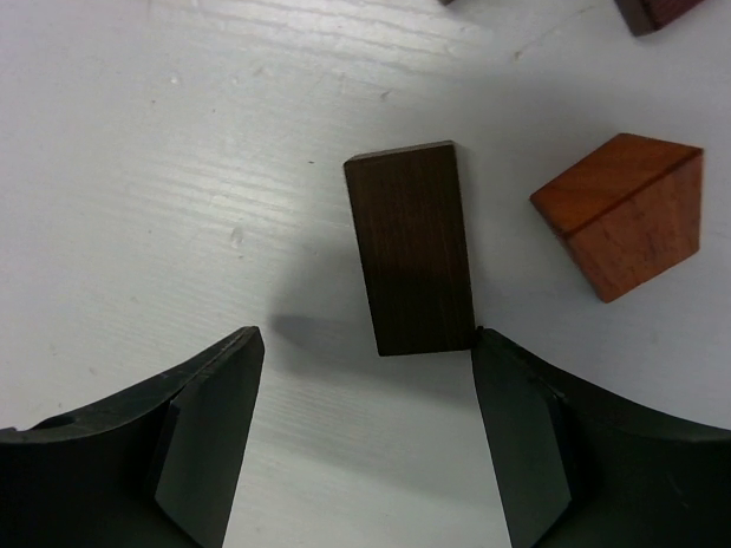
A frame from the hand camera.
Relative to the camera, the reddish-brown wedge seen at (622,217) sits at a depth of 9.4 cm.
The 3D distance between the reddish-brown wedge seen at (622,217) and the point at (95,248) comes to 15.9 cm.
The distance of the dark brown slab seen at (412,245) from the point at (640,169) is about 5.6 cm.
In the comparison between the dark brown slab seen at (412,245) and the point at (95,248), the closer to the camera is the dark brown slab seen at (412,245).
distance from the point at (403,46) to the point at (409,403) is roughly 11.3 cm
